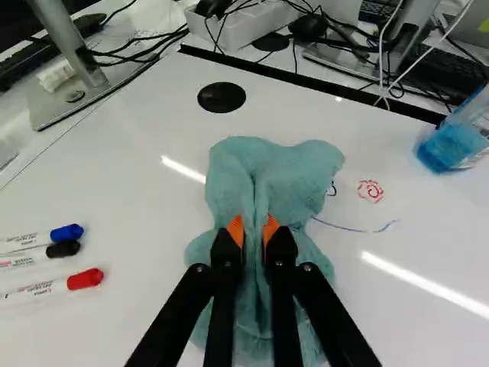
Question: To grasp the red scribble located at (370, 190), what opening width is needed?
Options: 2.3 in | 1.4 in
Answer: 1.4 in

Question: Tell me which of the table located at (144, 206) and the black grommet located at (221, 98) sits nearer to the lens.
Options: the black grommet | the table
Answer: the table

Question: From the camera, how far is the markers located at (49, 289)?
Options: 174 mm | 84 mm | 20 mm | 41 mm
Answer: 174 mm

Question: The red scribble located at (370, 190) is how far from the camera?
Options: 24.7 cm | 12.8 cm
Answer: 24.7 cm

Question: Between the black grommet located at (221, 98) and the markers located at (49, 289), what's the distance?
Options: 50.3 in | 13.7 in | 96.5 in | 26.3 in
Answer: 13.7 in

